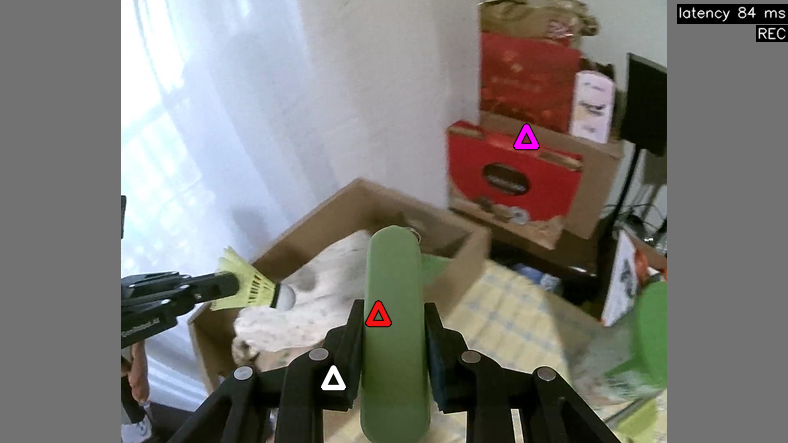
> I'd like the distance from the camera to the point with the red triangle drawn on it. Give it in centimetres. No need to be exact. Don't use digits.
ten centimetres
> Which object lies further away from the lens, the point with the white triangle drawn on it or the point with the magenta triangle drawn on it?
the point with the magenta triangle drawn on it
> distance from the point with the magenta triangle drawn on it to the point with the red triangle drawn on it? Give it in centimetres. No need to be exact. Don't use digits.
fifty-six centimetres
